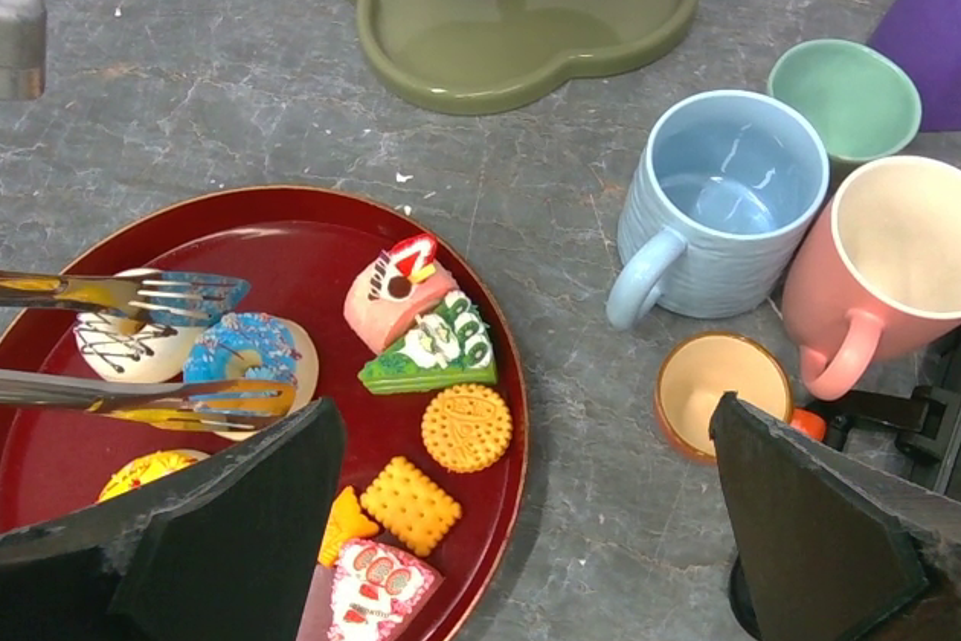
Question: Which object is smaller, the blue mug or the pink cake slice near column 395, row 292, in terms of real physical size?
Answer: The pink cake slice.

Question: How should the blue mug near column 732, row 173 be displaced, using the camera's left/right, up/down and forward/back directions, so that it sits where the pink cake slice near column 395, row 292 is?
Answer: Left: 0.185 m; down: 0.072 m; back: 0.044 m.

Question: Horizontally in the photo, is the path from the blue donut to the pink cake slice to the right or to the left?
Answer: Right.

